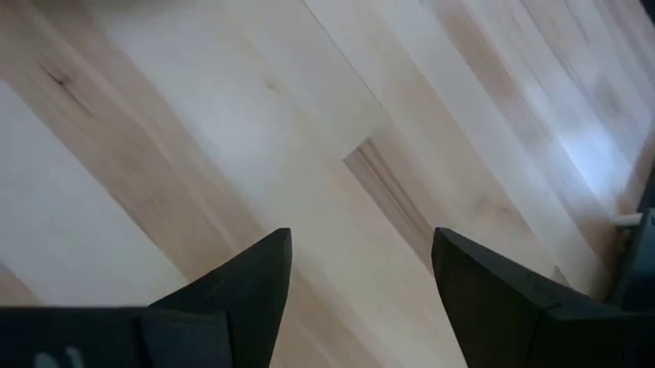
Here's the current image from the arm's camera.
The depth of the table @ (205, 133) is 13.7 centimeters.
Taking depth into account, point (139, 38) and the table @ (205, 133) are 4.5 centimeters apart.
Looking through the camera, point (221, 261) is about 13.0 centimeters away.
